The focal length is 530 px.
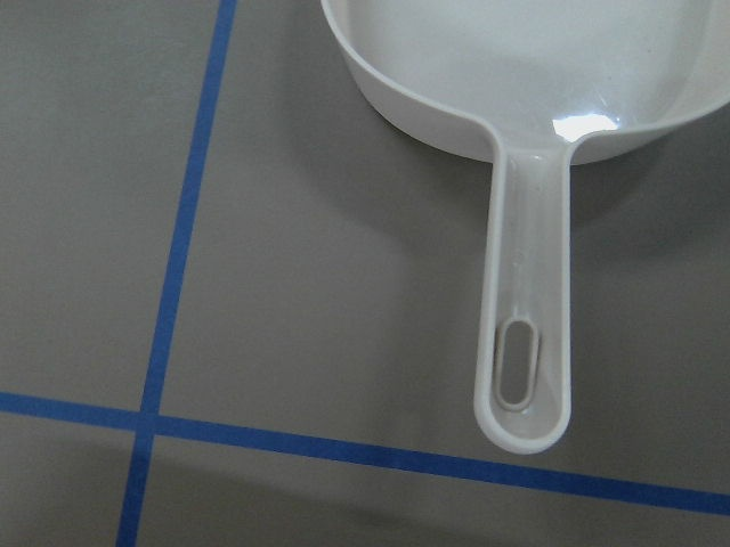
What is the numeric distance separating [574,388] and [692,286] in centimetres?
8.1

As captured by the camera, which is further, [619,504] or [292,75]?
[292,75]

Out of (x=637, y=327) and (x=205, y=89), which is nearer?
(x=637, y=327)

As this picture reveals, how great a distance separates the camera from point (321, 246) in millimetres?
283

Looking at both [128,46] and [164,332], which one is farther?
[128,46]

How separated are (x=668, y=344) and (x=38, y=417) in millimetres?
328

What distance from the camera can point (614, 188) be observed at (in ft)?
0.924

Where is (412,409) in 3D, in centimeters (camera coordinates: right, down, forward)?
(2.4, 6.8, 26.9)

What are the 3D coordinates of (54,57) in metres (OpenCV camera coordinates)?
(-0.181, -0.127, 0.307)

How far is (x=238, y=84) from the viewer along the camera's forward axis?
29.9 centimetres

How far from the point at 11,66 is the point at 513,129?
0.290m

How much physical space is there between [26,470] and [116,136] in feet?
0.605

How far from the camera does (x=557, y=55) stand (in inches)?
11.56

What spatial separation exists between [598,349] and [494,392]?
109mm

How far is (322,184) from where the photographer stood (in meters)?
0.289

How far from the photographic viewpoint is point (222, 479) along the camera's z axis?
0.880ft

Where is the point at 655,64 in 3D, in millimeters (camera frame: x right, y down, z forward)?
(159, -117, 291)

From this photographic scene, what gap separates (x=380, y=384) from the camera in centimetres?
27.2

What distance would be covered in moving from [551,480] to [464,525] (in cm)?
4.8

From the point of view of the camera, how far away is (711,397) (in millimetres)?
264

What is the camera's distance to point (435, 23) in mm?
300
